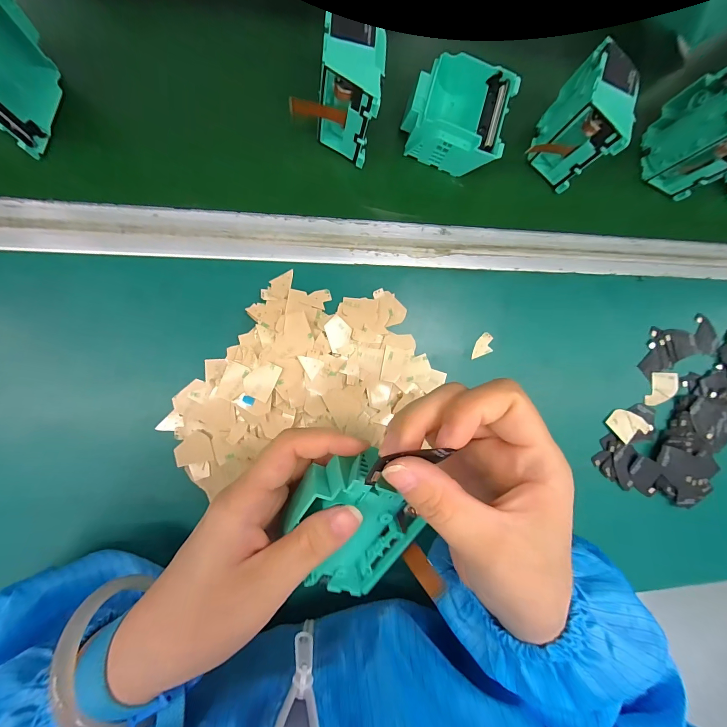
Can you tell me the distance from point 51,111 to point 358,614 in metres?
0.42

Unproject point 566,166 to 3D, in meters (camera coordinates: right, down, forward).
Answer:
(0.180, -0.174, 0.303)

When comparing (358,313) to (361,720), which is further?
(358,313)

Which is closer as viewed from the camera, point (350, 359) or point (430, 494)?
point (430, 494)

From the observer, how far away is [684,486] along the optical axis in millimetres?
325

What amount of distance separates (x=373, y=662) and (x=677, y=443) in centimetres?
33.8

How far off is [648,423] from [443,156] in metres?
0.31

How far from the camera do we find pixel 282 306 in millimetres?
273

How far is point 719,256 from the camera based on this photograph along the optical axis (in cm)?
34.5

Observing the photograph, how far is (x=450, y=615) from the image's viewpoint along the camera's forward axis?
196 mm

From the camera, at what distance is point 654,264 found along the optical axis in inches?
13.06

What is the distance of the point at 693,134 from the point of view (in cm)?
30.2

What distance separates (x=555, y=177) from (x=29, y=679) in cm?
48.5

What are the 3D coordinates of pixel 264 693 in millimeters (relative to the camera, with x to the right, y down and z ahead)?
(-51, 169, 175)

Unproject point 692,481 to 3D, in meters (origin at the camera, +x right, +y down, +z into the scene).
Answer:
(0.313, 0.112, 0.325)

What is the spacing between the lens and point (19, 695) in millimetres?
153

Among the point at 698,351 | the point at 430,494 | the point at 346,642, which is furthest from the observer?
the point at 698,351

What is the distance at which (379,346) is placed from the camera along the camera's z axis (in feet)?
0.92

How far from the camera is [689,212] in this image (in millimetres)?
364

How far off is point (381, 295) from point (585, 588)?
23.0cm

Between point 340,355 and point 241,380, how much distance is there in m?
0.08

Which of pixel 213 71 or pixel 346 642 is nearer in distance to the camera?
pixel 346 642

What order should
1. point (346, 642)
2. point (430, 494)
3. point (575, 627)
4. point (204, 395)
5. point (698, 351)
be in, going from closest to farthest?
point (430, 494) → point (575, 627) → point (346, 642) → point (204, 395) → point (698, 351)
